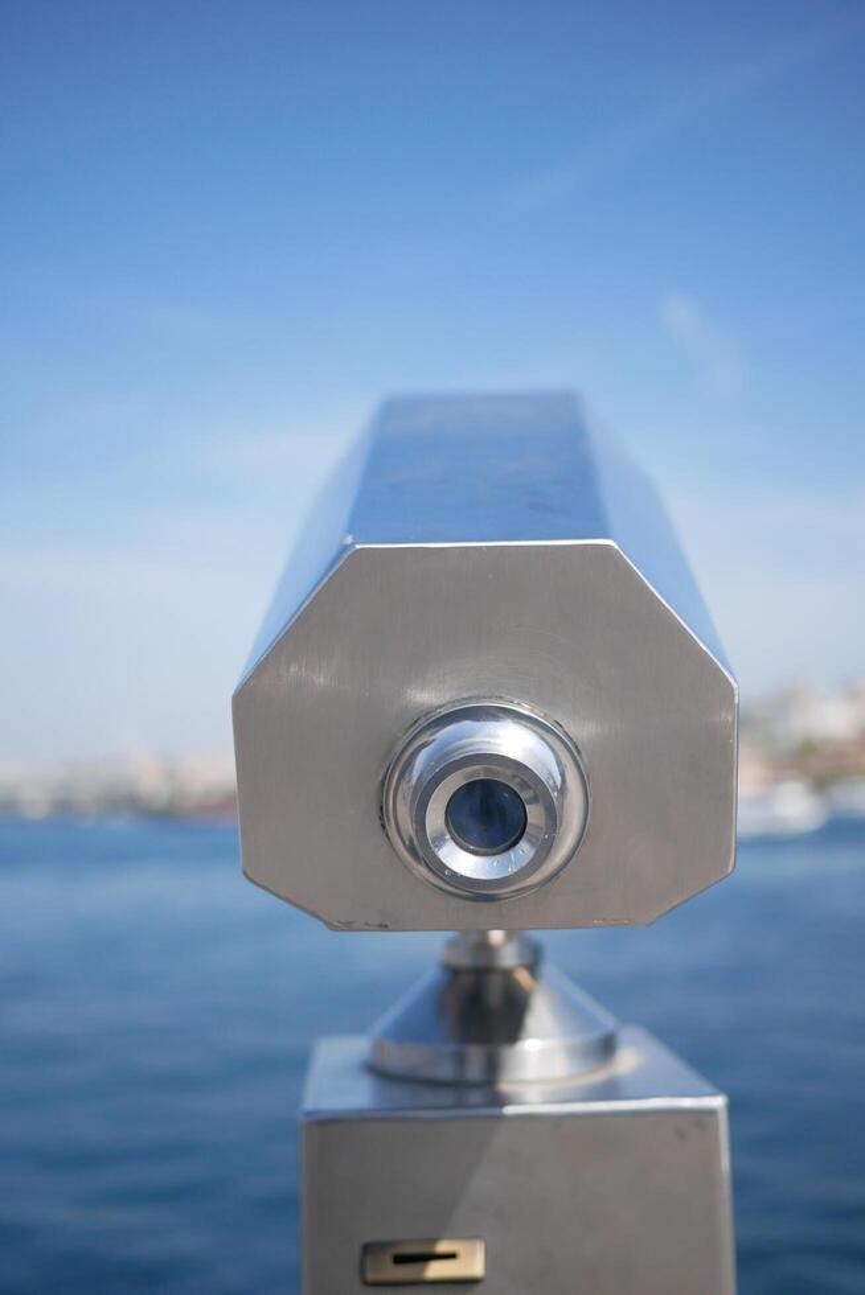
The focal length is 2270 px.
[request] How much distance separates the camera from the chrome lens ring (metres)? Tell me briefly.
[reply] 0.860 m or so.
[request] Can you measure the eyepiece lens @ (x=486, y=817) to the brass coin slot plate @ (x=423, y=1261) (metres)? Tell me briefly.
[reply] About 0.246 m apart.
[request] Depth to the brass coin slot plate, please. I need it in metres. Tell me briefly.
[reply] Approximately 1.016 m.
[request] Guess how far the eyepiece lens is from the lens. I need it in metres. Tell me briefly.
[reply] 0.886 m.
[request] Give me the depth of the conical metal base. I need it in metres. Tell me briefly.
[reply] 1.072 m or so.
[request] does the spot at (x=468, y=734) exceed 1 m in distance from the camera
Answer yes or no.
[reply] no
